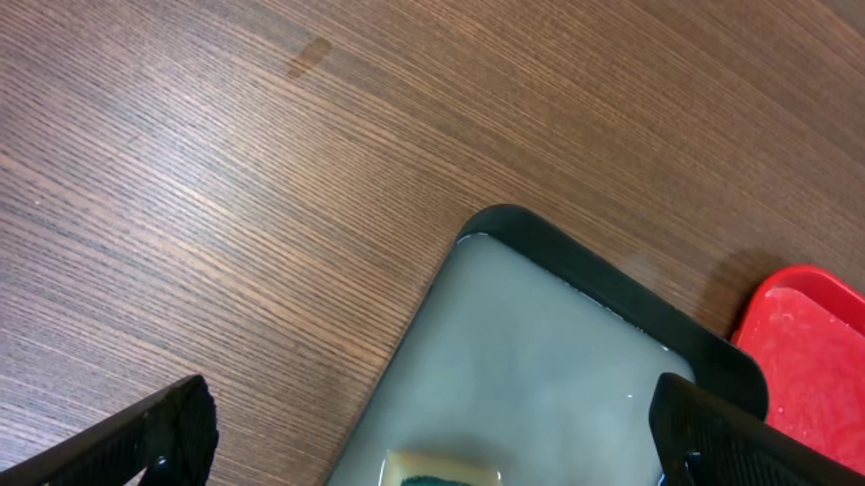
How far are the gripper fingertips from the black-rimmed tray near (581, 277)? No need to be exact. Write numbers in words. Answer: sixteen centimetres
